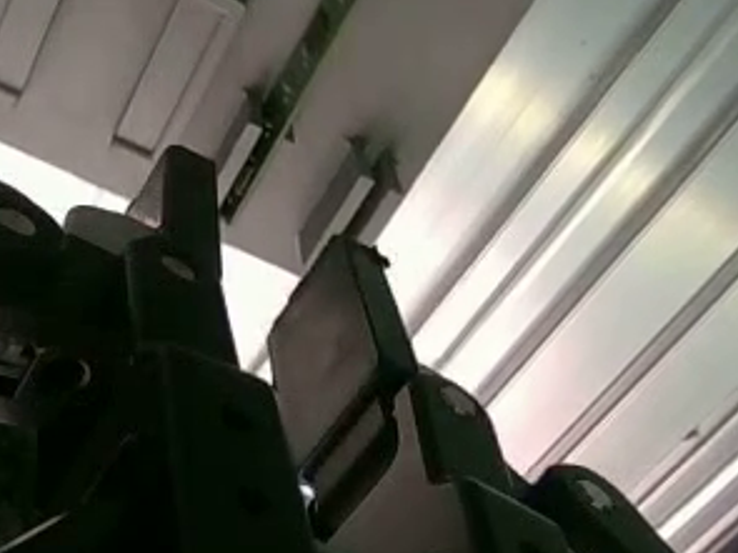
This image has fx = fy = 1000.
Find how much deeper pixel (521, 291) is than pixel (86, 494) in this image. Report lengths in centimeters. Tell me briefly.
Close to 25.1 cm.
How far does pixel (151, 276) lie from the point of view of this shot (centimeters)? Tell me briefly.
Close to 11.4 cm.
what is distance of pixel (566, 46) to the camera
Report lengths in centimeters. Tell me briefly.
Depth: 30.7 cm.
